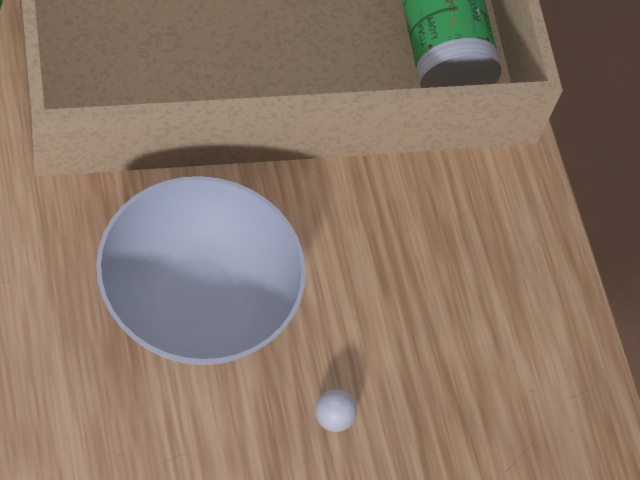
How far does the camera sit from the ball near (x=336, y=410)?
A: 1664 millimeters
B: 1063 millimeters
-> B
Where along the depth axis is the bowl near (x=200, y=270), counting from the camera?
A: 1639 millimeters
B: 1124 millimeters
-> B
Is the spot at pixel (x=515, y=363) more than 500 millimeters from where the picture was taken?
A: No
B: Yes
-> B
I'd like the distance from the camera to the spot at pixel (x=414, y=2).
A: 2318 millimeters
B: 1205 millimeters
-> B
